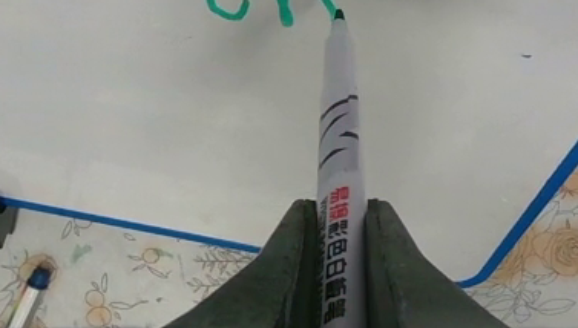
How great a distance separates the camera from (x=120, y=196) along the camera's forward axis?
0.309 metres

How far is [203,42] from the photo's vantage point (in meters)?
0.220

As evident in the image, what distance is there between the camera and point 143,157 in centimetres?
28.1

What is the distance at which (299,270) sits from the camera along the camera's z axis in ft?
0.332

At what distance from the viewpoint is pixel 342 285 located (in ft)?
0.364

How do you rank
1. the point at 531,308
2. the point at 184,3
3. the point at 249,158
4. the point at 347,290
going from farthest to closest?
the point at 531,308, the point at 249,158, the point at 184,3, the point at 347,290

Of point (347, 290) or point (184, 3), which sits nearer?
point (347, 290)

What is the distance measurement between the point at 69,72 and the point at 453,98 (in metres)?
0.136

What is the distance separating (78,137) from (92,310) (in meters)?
0.120

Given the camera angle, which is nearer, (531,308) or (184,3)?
(184,3)

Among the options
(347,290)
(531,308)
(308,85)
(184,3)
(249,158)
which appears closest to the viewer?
(347,290)

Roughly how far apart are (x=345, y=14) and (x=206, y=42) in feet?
0.160

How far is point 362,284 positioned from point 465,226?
195mm

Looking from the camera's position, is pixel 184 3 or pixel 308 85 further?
pixel 308 85

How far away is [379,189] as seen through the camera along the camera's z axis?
279 millimetres

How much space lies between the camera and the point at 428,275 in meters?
0.097

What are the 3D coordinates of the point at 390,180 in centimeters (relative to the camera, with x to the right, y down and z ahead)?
(4.2, 0.6, 27.2)

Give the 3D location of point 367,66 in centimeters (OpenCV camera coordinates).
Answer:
(2.6, -3.3, 21.8)

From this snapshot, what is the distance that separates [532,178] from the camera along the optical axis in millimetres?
258

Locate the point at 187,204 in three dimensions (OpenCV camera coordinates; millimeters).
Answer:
(-45, 18, 309)

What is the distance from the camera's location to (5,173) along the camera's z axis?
30.6 centimetres

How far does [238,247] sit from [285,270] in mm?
241
